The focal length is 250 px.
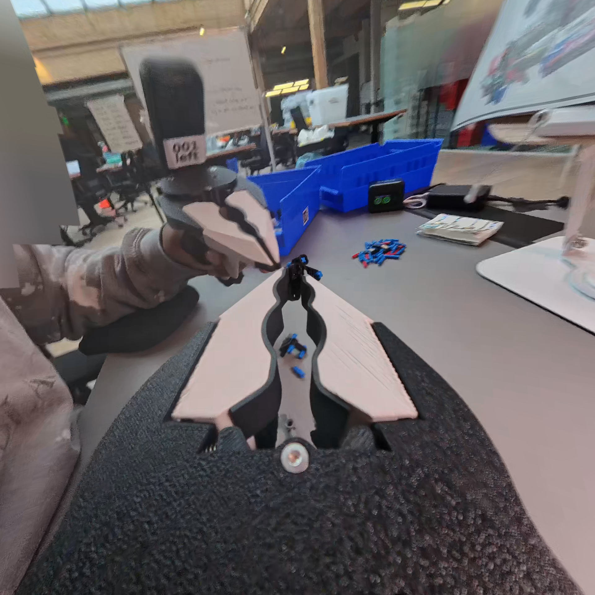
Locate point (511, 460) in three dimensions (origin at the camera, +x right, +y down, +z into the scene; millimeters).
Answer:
(140, 106, 163)

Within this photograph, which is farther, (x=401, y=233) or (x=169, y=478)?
(x=401, y=233)

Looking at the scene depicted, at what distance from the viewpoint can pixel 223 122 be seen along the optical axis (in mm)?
2096

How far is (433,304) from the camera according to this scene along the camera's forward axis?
29.5cm

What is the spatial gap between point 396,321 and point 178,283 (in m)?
0.288

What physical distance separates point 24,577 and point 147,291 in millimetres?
259

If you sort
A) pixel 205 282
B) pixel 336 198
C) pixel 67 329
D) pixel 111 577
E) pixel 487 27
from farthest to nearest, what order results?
pixel 487 27 > pixel 336 198 > pixel 205 282 > pixel 67 329 > pixel 111 577

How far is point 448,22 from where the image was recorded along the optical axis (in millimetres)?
3685

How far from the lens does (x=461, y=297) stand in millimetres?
295

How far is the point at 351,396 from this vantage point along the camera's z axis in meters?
0.068

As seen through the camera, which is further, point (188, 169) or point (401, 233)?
point (401, 233)

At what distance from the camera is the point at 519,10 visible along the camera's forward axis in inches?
10.20

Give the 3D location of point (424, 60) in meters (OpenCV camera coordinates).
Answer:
(2.132, -3.995, 4.203)

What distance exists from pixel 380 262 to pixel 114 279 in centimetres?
37.2

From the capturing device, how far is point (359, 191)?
58.8 cm

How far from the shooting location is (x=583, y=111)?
0.201m

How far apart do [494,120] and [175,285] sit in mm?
435

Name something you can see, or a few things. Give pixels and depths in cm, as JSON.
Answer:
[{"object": "blue pin", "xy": [298, 372], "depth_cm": 24.4}, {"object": "booklet", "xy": [460, 228], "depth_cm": 40.7}, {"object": "grey table", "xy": [434, 322], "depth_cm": 27.2}]
